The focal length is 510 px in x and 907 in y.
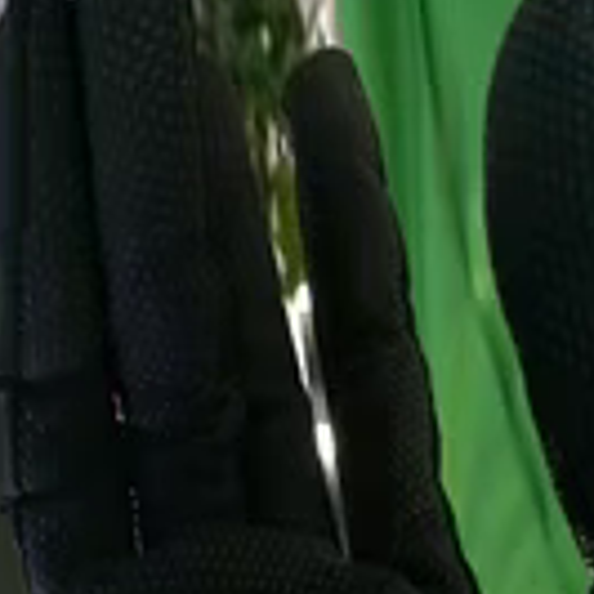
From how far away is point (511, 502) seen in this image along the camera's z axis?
4.371 feet

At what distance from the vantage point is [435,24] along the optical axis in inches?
48.63

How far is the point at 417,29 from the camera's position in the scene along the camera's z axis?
49.31 inches

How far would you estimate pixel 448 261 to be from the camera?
51.13 inches

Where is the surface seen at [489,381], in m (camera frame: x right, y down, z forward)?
(0.476, 0.120, 1.312)

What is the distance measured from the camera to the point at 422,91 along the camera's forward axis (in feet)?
4.144

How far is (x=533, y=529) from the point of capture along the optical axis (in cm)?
132.0

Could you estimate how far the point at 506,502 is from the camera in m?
1.338

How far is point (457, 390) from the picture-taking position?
1346 millimetres

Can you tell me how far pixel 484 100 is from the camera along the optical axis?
119.3 cm
